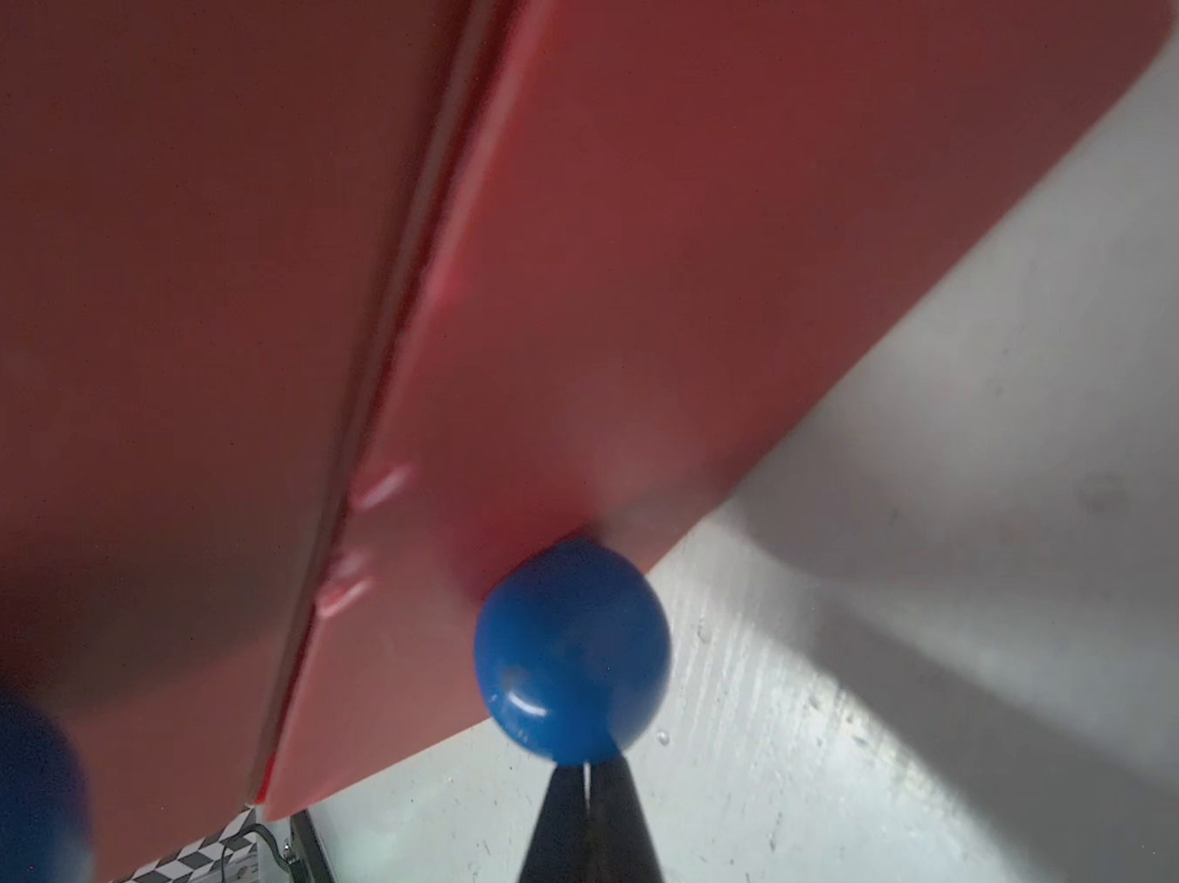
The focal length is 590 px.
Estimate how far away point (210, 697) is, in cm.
7.6
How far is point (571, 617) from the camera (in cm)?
8.4
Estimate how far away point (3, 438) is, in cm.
3.8
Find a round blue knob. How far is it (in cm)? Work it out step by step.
Position in the image: (576, 659)
Endpoints: (499, 725), (648, 584)
Apparent size = sqrt((648 - 499)^2 + (725 - 584)^2) = 205 px
Actual size ≈ 2.9 cm
Distance = focal length * actual size / apparent size = 590 * 2.9 / 205 = 8.3 cm
